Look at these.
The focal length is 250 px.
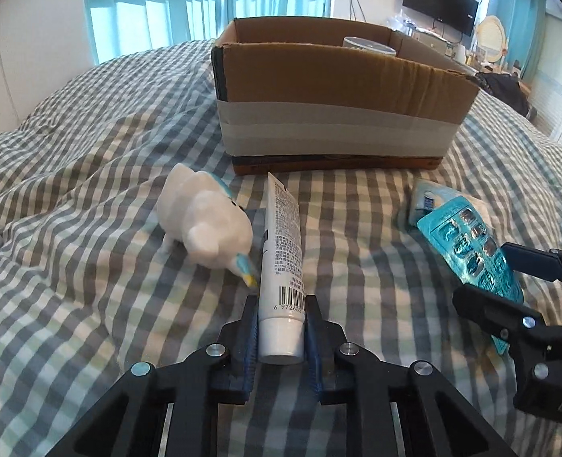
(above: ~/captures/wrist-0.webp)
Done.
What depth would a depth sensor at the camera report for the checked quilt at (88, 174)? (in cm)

Depth: 17.9 cm.

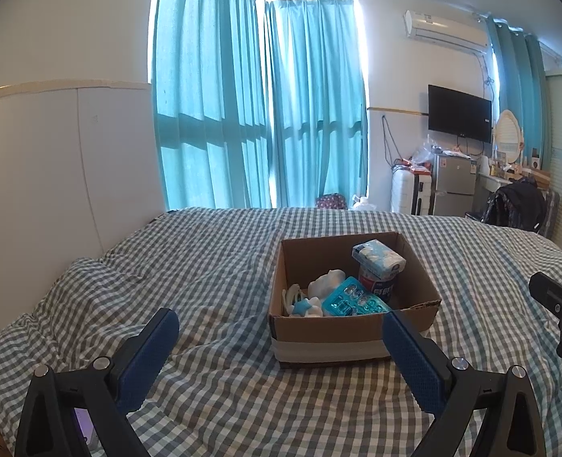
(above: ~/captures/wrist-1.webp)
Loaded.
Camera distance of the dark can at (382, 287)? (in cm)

33.6 cm from the camera.

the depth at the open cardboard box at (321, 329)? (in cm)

Maybe 25.9 cm.

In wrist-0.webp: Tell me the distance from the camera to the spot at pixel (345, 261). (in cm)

That's 14.1 cm.

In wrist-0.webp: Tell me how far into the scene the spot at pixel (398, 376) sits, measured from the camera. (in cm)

It's roughly 6.3 cm from the lens.

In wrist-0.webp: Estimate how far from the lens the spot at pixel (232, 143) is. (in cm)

17.4 cm or so.

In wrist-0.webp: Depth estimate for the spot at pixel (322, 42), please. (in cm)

Somewhere near 24.7 cm.

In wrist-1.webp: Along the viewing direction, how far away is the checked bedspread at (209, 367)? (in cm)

It's roughly 29.0 cm from the lens.

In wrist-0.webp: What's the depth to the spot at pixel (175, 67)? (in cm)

That's 35.0 cm.

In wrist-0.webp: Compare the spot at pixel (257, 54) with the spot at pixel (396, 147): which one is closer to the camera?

That's the spot at pixel (257, 54).

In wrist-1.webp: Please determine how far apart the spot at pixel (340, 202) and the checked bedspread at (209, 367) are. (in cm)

Roughly 215.0 cm.

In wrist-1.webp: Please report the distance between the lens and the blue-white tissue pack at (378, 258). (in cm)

Depth: 33.3 cm.

